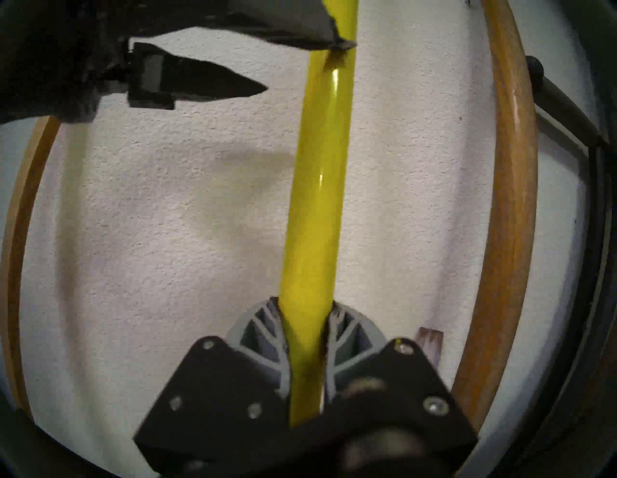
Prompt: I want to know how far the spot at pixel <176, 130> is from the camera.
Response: around 0.197 m

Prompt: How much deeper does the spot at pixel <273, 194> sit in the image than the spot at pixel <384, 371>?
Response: around 0.138 m

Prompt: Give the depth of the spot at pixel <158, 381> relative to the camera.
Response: around 0.207 m

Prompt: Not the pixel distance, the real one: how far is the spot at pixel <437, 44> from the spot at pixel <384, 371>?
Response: around 0.302 m

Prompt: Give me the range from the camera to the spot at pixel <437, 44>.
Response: around 0.206 m

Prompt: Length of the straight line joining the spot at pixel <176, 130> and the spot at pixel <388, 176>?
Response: around 0.196 m

